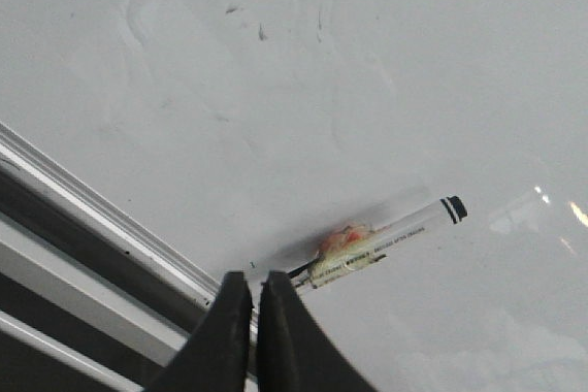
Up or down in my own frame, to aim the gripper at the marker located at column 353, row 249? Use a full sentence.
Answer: To aim directly at the marker located at column 353, row 249, the end effector must shift, in its own frame, down.
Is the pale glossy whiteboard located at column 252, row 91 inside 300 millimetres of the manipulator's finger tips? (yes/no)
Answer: Yes
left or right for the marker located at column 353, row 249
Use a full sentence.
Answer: From the hand's current position, the marker located at column 353, row 249 is to the right.
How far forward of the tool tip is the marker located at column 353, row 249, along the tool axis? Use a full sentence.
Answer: Depth-wise, along the approach, the marker located at column 353, row 249 lies in front of the fingers by 15.1 centimetres.
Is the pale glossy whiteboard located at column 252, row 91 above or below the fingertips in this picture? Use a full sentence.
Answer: In the picture, the pale glossy whiteboard located at column 252, row 91 is above the fingertips.
